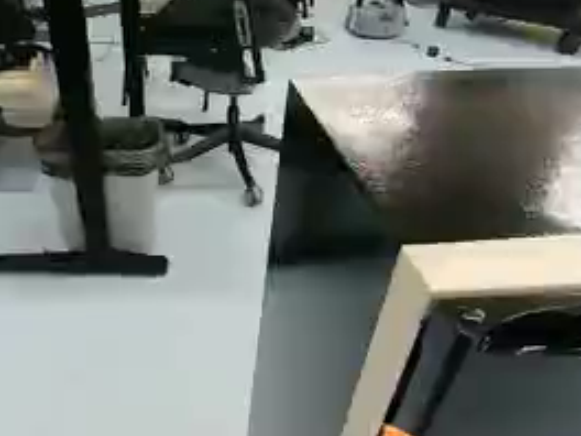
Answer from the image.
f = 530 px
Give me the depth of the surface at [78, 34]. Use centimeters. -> 106.5 cm
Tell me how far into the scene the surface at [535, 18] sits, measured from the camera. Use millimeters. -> 4103 mm
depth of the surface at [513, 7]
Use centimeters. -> 419.7 cm
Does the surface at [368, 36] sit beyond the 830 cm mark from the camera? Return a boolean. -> false
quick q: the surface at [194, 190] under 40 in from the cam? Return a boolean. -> false
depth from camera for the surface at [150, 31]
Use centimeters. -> 187.2 cm
